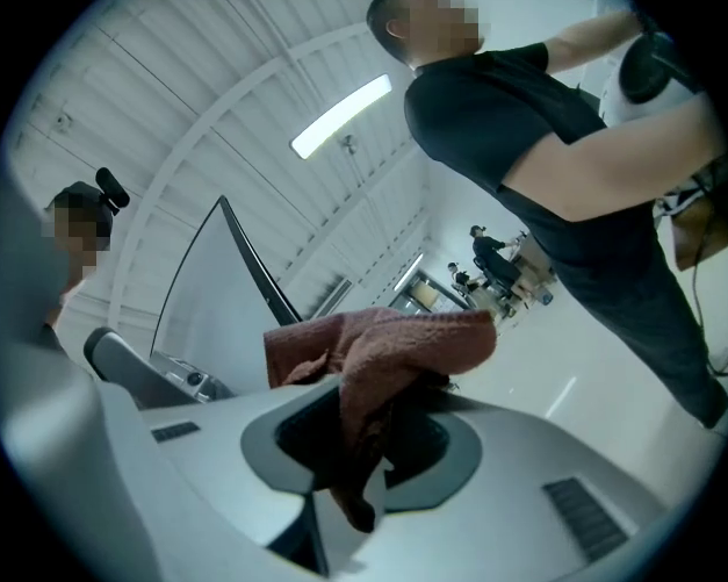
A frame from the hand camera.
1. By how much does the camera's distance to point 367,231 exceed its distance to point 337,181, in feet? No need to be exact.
About 3 feet.
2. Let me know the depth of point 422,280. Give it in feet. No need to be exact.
About 16 feet.
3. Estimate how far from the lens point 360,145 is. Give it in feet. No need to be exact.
About 6 feet.
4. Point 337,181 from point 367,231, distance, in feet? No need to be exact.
About 4 feet.
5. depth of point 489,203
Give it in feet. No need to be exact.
About 8 feet.
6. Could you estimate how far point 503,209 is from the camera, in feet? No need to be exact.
About 7 feet.
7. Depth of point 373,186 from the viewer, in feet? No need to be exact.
About 7 feet.
